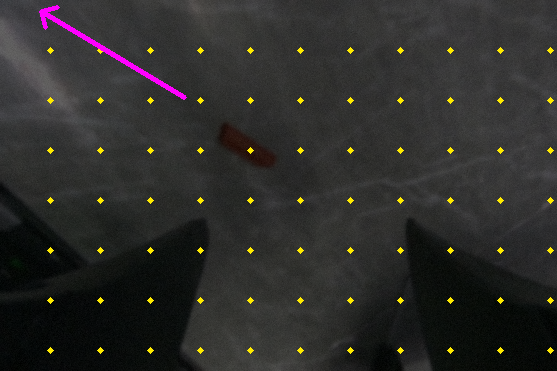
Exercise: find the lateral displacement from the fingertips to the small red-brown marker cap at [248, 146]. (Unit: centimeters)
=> 4.2 left
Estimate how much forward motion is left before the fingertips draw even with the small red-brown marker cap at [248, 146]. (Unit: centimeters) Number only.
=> 7.9
